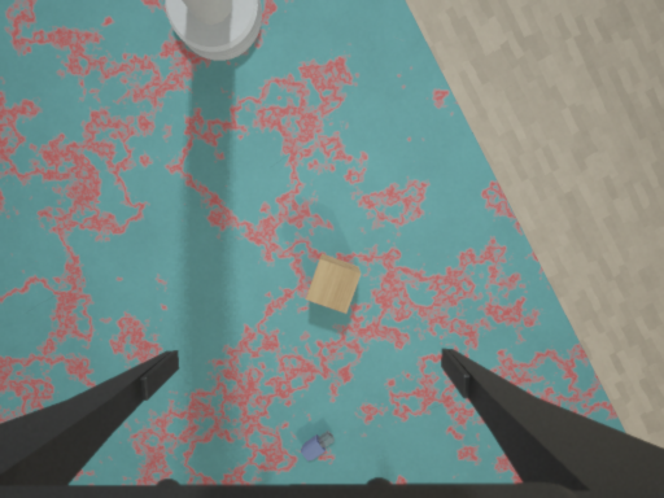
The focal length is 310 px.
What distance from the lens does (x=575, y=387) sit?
1.150 feet

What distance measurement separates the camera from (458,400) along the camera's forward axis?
355mm

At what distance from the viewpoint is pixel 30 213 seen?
1.118ft

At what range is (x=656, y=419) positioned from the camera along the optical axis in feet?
3.89

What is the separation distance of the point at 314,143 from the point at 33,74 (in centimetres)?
30.4

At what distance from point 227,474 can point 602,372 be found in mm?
1411

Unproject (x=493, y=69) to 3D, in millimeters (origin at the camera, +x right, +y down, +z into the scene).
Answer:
(553, -615, 1059)

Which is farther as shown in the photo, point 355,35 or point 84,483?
point 84,483

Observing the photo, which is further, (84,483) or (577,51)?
(577,51)

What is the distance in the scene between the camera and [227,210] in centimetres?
33.6

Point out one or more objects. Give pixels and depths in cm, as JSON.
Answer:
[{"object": "plug", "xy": [317, 445], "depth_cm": 35.0}, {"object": "block", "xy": [333, 283], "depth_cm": 30.0}]

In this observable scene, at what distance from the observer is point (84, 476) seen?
374mm

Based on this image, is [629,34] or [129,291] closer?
[129,291]

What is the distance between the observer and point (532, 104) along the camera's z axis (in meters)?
1.07

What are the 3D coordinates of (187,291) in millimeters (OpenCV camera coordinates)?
(-162, 47, 347)

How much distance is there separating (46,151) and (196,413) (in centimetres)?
33.4

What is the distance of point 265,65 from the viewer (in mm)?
319

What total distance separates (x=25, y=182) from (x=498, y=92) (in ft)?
4.12
